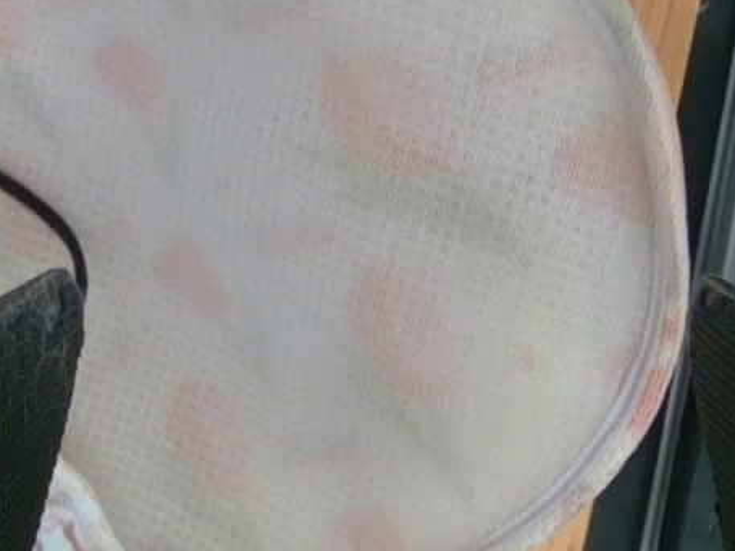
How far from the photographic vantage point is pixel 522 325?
0.645ft

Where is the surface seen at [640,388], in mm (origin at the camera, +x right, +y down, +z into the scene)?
(49, 20, 189)

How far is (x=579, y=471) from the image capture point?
19.9 cm

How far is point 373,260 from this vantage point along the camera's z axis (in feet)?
0.678

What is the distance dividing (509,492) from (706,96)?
0.164 metres

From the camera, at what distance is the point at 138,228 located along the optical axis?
0.779 feet

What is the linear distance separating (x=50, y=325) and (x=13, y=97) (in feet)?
0.405

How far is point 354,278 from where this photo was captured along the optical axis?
0.210 metres

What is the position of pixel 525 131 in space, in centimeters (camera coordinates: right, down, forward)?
(2.8, -2.5, 18.2)

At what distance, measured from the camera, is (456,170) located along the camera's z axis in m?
0.190

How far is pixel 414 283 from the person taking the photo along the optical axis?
20.4 cm

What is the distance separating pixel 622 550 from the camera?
0.962 feet

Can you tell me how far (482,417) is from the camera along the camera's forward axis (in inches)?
8.11

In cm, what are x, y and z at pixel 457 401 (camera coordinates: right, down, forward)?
(1.8, 2.4, 20.8)

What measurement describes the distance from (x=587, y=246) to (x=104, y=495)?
0.436 ft

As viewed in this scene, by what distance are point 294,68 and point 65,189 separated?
0.242ft
